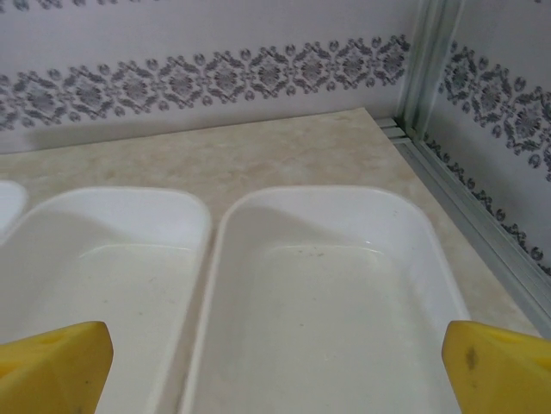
1. If I drew a straight line from pixel (506,26) to pixel (51,41), how long would it be? Measure in centimeters.
50.7 cm
2. If I drew a straight line from pixel (277,134) to pixel (446,249), how long would it be? Measure in centimeters.
26.5 cm
3. If I drew a straight line from pixel (523,254) to pixel (166,130), how long would it be? Measure in centimeters.
47.2 cm
4. Which is the more distant of pixel (51,41) and pixel (166,130)?
pixel (166,130)
5. which one closer to camera, pixel (277,134) or pixel (446,249)?
pixel (446,249)
6. Estimate the depth separation of pixel (506,26) relative to pixel (289,336). Measure in centimeters.
9.1 cm
7. So how far away from us is pixel (523,254) in this picture? Measure in centimeters.
35.8 cm
